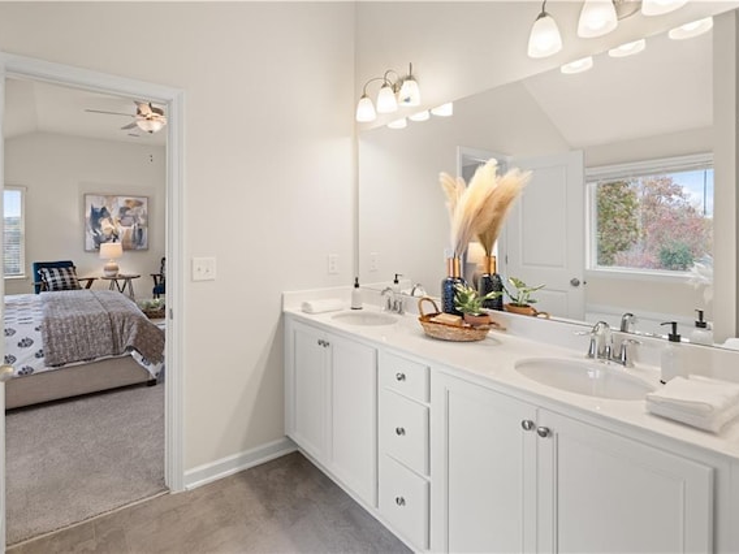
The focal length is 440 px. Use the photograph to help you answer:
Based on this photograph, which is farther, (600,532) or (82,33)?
(82,33)

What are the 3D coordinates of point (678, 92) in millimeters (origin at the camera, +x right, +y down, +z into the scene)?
(1005, -599, 1445)

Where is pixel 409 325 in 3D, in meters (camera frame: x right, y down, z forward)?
(0.20, 0.25, 2.24)

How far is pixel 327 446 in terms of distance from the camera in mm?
2213

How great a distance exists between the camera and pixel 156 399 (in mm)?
3485

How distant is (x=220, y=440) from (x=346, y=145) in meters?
1.92

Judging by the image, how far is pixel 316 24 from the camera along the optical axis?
2.65 metres

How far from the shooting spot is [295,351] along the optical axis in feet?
8.14

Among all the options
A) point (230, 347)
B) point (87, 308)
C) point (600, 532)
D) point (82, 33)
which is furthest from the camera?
point (87, 308)

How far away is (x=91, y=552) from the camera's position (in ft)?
5.88

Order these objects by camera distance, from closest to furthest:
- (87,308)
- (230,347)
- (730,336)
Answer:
(730,336) → (230,347) → (87,308)

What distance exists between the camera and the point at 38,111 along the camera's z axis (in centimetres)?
509

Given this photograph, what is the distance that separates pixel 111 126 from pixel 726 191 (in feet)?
22.0

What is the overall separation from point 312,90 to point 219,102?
0.61 m

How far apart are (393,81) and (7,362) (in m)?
3.28

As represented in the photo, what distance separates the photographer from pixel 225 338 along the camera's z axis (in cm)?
236

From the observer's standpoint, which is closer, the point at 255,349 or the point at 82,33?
the point at 82,33

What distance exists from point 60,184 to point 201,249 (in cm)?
562

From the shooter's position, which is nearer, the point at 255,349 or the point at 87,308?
the point at 255,349

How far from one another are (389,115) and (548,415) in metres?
1.95

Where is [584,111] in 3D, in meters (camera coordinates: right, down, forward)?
(0.83, -0.64, 1.71)

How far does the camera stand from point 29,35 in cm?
176

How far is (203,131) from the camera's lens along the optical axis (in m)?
2.22
